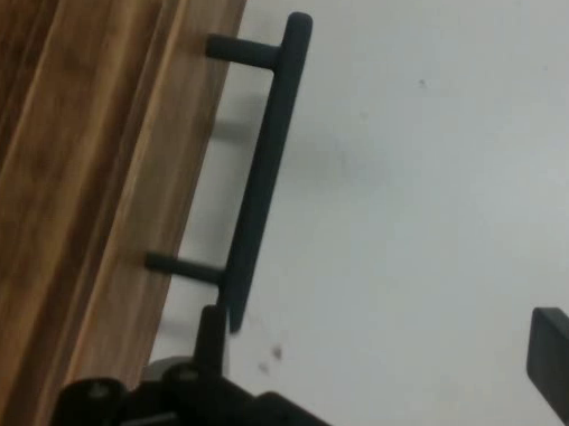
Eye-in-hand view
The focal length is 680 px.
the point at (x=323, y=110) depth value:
44 cm
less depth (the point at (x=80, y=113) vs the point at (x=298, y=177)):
The point at (x=80, y=113)
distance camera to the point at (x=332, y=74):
45 cm
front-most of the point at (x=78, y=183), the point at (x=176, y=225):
The point at (x=78, y=183)
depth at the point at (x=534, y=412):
38 cm
